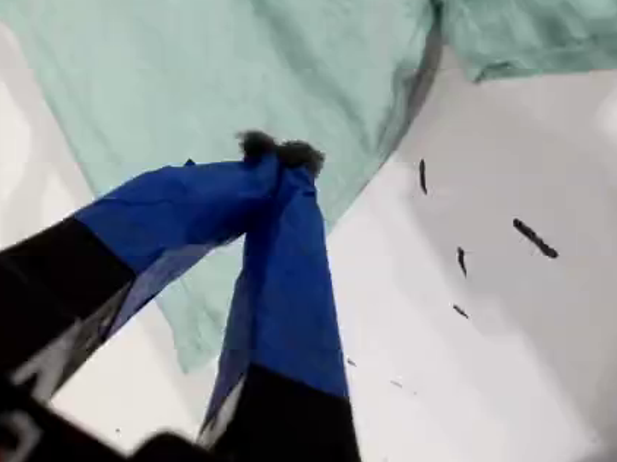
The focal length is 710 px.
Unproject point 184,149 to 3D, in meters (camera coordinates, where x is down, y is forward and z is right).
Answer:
(-0.036, 0.312, -0.055)

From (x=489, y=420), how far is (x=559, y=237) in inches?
2.53

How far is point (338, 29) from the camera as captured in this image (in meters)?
0.238

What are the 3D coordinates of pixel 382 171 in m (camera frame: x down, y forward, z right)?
(-0.019, 0.236, 0.024)

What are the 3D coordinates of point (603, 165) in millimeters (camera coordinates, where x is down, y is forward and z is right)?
(-17, 193, 76)

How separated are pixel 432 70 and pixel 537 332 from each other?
0.083 meters

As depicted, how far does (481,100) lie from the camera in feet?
0.688

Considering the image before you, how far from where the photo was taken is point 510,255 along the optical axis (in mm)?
215

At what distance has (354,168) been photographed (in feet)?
0.797

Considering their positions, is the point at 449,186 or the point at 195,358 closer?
the point at 449,186

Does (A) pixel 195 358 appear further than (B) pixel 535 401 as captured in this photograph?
Yes

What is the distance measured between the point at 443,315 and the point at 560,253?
0.044 meters

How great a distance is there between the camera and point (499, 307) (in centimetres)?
22.0

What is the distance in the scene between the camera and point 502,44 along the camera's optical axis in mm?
202

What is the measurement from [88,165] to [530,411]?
0.254 meters

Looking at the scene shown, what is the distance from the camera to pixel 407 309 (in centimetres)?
24.1

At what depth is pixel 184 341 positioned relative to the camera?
1.084 feet

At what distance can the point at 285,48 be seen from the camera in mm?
255

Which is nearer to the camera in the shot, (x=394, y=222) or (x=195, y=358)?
(x=394, y=222)

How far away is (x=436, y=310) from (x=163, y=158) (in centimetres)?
15.2

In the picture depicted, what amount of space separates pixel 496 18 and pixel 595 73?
0.031 meters
